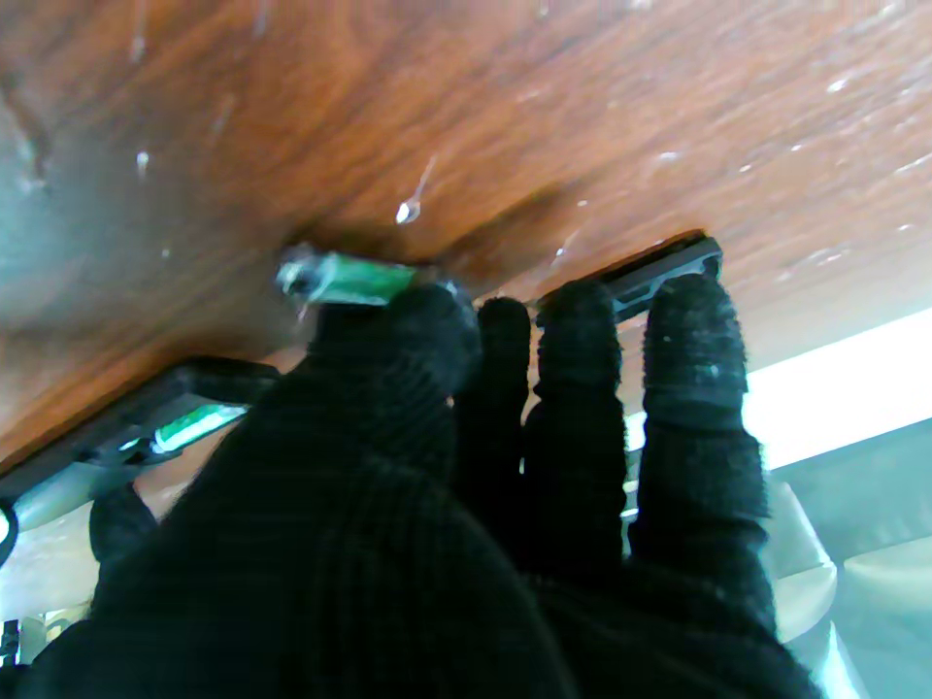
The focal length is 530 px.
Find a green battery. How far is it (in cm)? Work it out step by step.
Position in the image: (320, 278)
Endpoints: (341, 303), (351, 257)
Apparent size = √((351 - 341)² + (303 - 257)²) = 47 px
True size ≈ 1.0 cm
Distance from the camera = focal length × true size / apparent size = 530 × 1.0 / 47 = 11.3 cm
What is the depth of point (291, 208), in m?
0.097
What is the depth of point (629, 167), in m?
0.112
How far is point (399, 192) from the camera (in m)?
0.101
